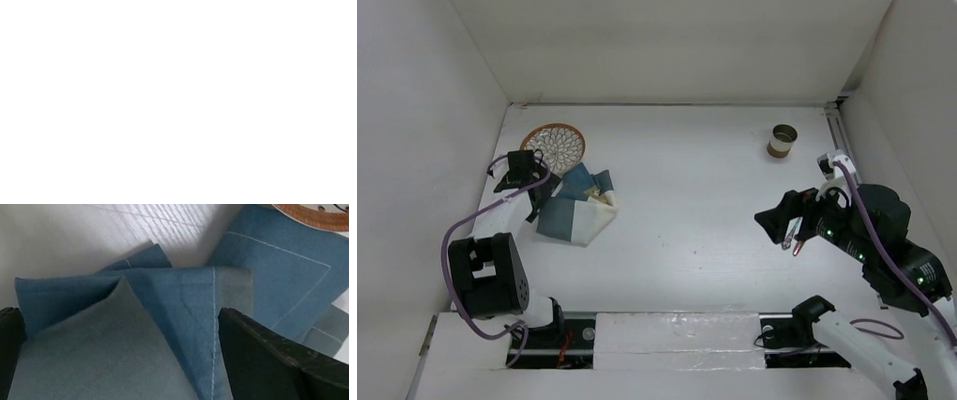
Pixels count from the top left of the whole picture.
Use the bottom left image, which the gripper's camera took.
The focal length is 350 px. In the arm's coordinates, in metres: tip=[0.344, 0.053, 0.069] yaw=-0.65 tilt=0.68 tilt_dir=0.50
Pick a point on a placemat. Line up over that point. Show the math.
Placemat: pixel (114, 371)
Where the gripper would land: (119, 315)
Error right in the image ≈ -0.003 m
Error up in the image ≈ -0.025 m
Image right, in the arm's axes = (cos(yaw), sin(yaw)) = (cos(-0.65), sin(-0.65)) = (0.796, -0.605)
Image up, in the arm's axes = (-sin(yaw), cos(yaw)) = (0.605, 0.796)
Move = error right × image right + error up × image up = -0.003 × (0.796, -0.605) + (-0.025) × (0.605, 0.796) = (-0.018, -0.018) m
New position = tip + move = (0.344, 0.053) + (-0.018, -0.018) = (0.326, 0.035) m
Distance to move = √((-0.018)² + (-0.018)²) = 0.025 m
Lined up before the move (within 0.02 m)? 0.025 ≥ 0.02, so no
